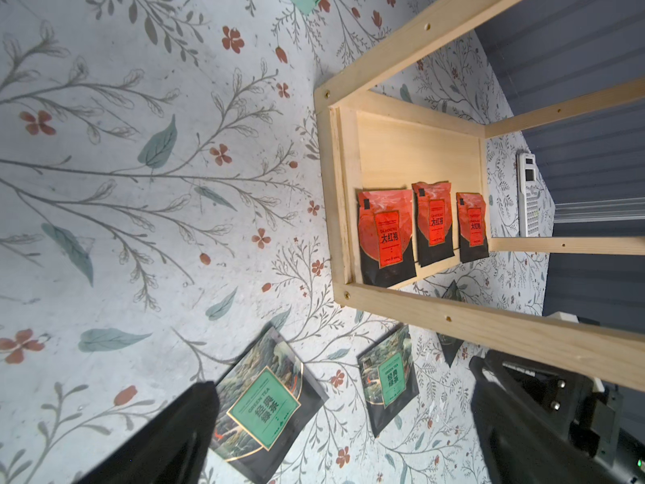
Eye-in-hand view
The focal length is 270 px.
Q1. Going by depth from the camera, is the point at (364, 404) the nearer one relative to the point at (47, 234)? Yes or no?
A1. No.

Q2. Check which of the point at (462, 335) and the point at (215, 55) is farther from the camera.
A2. The point at (215, 55).

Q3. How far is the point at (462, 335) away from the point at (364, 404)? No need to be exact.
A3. 17 cm.

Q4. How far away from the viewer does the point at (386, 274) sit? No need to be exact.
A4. 26 cm.

